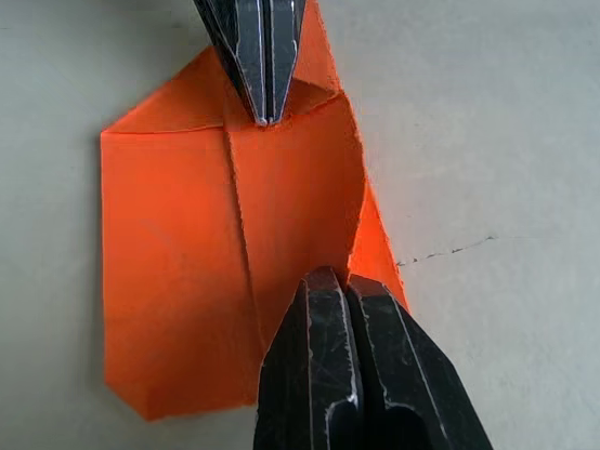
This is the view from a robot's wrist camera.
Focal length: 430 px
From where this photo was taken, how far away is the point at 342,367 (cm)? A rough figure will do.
6cm
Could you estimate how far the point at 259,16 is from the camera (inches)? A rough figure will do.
4in
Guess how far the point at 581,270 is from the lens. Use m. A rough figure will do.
0.11m
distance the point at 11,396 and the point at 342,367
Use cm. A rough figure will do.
8cm
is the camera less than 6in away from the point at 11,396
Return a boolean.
True
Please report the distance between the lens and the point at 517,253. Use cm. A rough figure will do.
11cm
